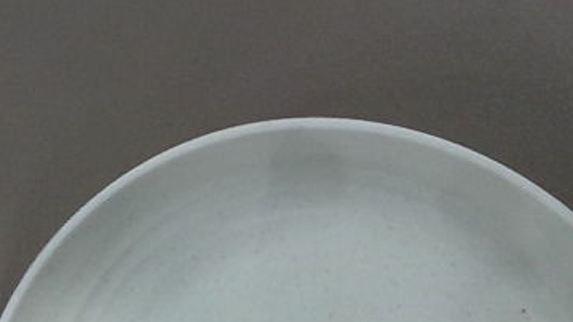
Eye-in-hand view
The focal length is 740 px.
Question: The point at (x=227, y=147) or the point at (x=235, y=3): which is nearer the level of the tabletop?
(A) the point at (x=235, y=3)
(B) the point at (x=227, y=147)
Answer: A

